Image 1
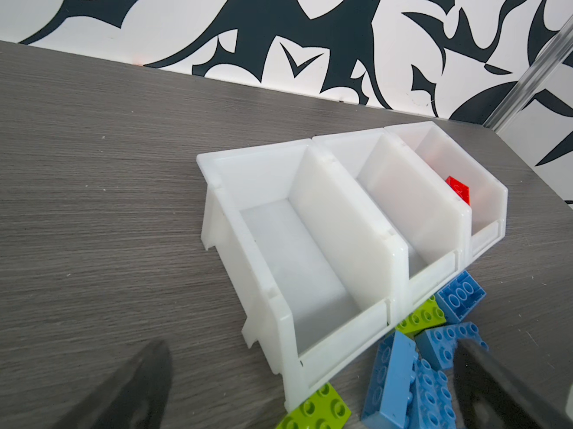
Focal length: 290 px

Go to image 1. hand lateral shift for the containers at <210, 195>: left 7.5 cm
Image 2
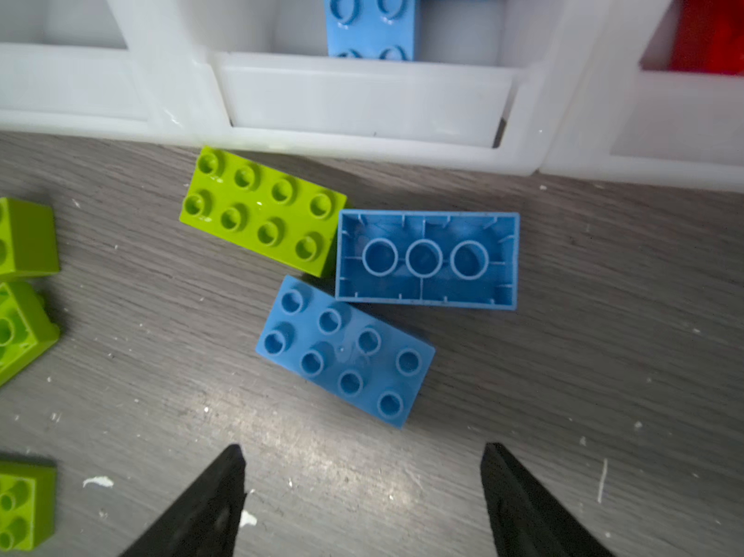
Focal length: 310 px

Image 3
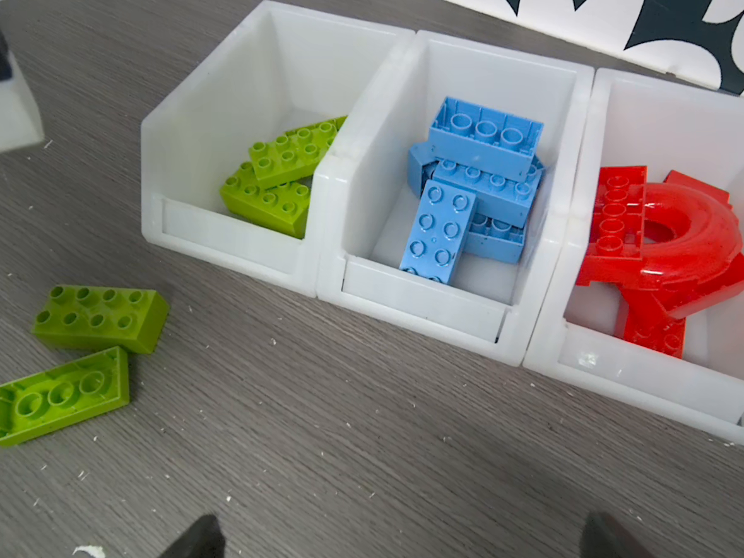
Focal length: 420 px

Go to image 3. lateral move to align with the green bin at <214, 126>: left 12.8 cm
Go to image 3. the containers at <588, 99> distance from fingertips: 25.0 cm
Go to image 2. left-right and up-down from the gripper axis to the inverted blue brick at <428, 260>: right 2.5 cm, up 4.1 cm
